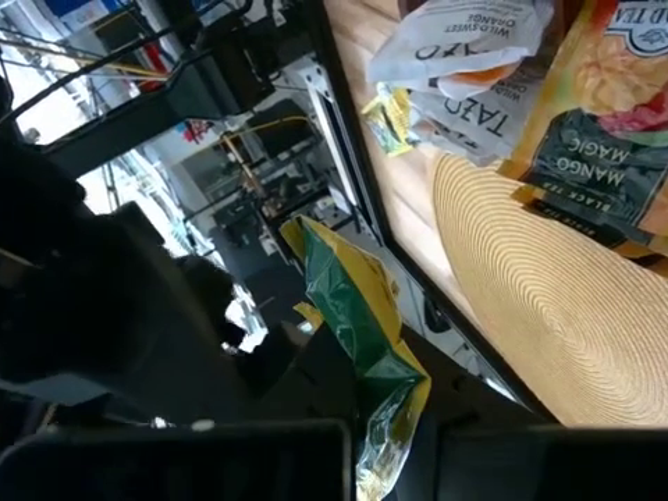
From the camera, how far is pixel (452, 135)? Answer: In camera coordinates, pixel (452, 135) has a depth of 0.199 m.
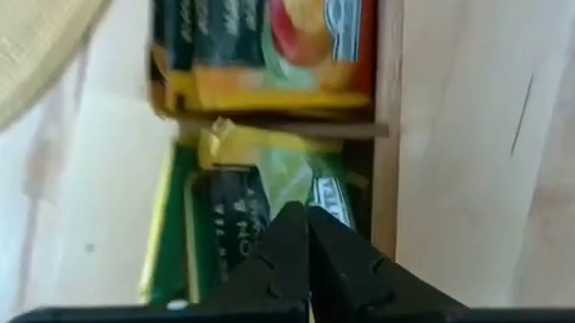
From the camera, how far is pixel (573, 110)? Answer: In camera coordinates, pixel (573, 110) has a depth of 0.171 m.
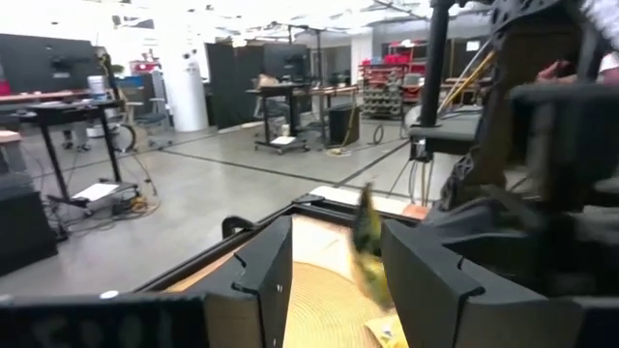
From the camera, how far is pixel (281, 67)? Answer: In camera coordinates, pixel (281, 67) has a depth of 4.317 m.
